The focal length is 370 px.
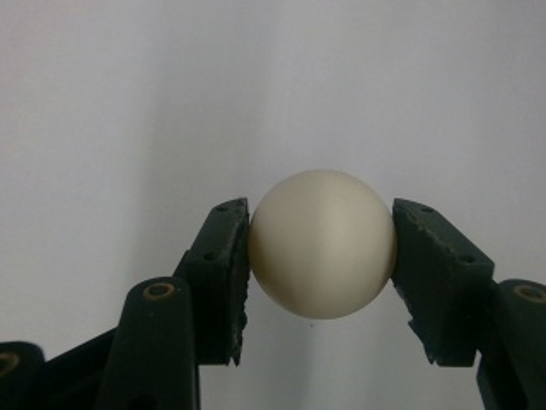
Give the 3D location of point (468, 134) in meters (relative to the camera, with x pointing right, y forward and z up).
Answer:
(0.093, 0.171, 0.034)

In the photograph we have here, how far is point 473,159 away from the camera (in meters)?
0.170

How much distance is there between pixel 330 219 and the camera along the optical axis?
3.08 inches

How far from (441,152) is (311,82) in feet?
0.240

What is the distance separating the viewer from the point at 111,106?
0.214 m

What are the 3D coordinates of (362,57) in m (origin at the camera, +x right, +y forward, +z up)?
(0.045, 0.185, 0.074)

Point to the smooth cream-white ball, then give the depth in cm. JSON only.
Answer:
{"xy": [321, 241], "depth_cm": 7.8}

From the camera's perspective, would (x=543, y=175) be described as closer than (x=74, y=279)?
Yes

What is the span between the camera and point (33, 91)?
0.743 ft

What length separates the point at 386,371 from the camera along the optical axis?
0.173 metres

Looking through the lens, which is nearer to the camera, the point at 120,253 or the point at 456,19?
the point at 456,19

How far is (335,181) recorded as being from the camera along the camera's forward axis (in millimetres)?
84

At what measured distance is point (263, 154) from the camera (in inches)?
7.59

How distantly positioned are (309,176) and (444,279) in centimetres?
3.7

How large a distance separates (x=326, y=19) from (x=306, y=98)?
4.2 centimetres

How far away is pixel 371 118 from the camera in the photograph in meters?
0.182

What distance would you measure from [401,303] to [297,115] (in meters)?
0.106

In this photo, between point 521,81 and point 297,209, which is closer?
point 297,209
